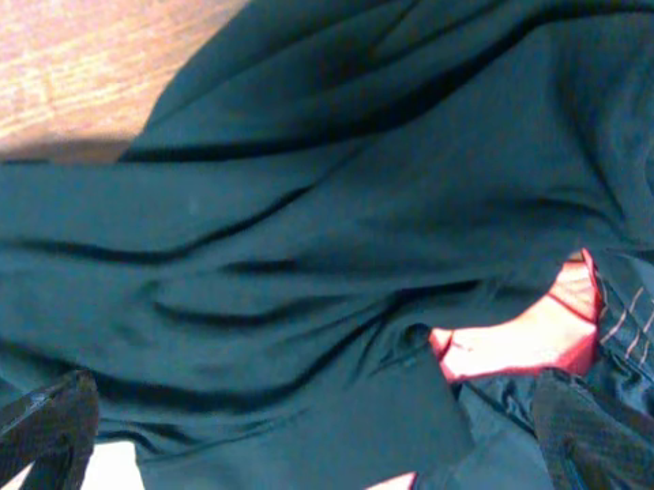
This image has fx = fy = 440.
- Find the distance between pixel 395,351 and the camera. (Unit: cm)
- 28.0 centimeters
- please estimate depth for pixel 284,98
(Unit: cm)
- 28.5 centimeters
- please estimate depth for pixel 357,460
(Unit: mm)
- 279 millimeters
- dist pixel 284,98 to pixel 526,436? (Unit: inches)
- 10.2 inches
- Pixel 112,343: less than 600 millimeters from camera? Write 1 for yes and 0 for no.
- 1
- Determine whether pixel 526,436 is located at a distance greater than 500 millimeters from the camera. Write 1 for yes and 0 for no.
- 0
